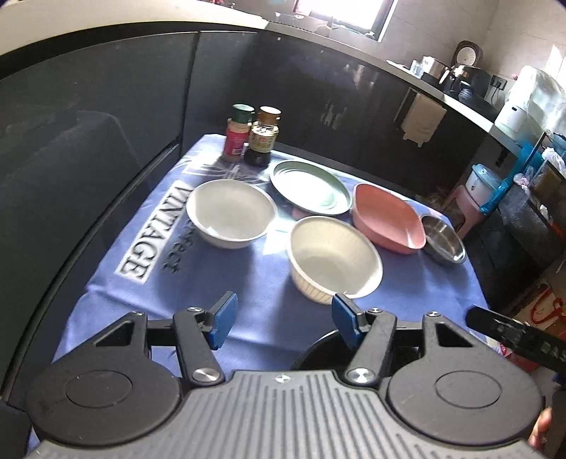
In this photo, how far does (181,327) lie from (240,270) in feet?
0.673

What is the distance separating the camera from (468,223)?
948mm

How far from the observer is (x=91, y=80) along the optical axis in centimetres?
23.6

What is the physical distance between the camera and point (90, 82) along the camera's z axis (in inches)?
9.32

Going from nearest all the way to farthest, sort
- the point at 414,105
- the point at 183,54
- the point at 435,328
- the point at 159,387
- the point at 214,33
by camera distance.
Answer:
the point at 159,387
the point at 435,328
the point at 183,54
the point at 214,33
the point at 414,105

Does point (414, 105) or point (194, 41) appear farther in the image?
point (414, 105)

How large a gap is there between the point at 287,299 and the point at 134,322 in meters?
0.209

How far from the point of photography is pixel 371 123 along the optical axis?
131.5 cm

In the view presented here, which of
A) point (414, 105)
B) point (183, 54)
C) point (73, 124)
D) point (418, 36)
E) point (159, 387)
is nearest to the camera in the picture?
point (159, 387)

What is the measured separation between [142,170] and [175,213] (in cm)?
30.5

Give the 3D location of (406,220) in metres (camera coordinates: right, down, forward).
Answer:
(0.224, -0.031, 0.445)

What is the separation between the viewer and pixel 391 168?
146.8 cm

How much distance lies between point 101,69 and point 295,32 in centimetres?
114.7

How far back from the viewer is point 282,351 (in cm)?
23.4

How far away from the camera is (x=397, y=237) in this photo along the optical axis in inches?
16.47

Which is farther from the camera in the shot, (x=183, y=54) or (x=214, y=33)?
(x=214, y=33)

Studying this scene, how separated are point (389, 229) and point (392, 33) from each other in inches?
70.21

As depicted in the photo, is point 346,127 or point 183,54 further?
point 346,127

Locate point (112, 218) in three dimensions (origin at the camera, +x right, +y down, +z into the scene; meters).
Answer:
(-0.326, -0.037, 0.432)

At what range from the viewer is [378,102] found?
123.1cm

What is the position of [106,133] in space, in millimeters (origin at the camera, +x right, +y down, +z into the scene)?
(-280, -165, 329)

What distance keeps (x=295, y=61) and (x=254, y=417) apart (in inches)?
56.84

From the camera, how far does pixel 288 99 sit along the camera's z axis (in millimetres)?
1291
